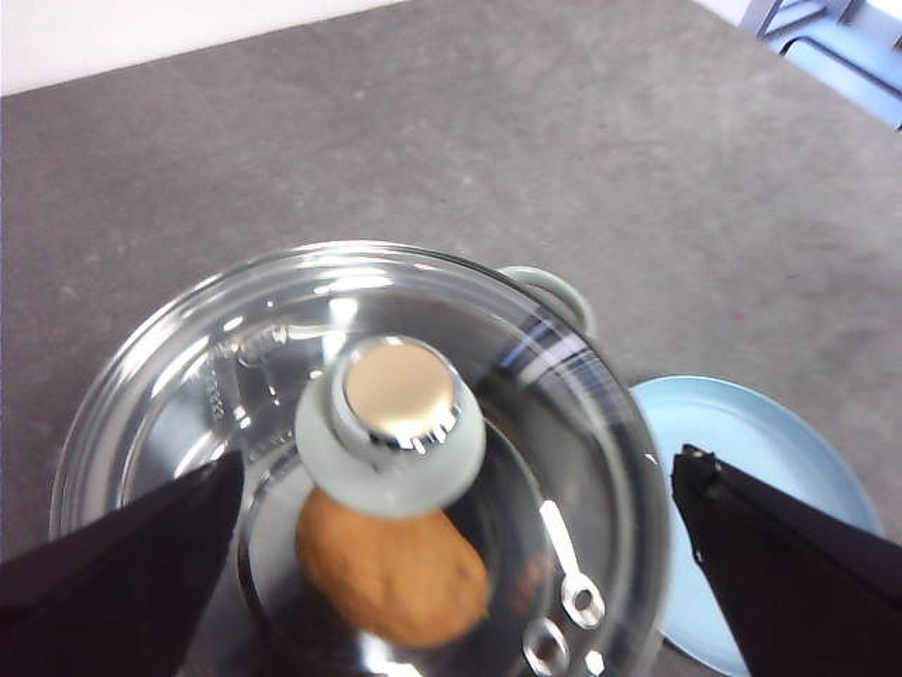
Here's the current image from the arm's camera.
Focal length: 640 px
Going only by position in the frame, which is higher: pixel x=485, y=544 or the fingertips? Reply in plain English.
The fingertips are higher in the frame.
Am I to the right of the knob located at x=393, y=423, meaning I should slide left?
Yep.
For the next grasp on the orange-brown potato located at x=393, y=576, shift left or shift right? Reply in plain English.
Compared with the jaws, the orange-brown potato located at x=393, y=576 is off to the left.
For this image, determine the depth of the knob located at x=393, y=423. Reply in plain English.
Measured from the camera, the knob located at x=393, y=423 is 21.9 centimetres away.
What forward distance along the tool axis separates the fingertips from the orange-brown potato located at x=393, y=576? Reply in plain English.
Along the gripper's pointing direction, the orange-brown potato located at x=393, y=576 lies ahead of the fingertips by 10.9 centimetres.
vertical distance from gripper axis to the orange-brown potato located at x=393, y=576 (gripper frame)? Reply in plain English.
Viewed through the wrist-mounted camera, the orange-brown potato located at x=393, y=576 is displaced vertically from the gripper's boresight by 12.1 centimetres down.
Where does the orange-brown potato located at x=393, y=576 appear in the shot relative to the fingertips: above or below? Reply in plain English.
In the shot, the orange-brown potato located at x=393, y=576 is below the fingertips.
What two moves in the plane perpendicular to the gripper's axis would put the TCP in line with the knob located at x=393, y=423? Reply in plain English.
In the gripper's own frame, pointing the fingers straight at the knob located at x=393, y=423 calls for a shift of 2.3 centimetres left and 3.2 centimetres down.
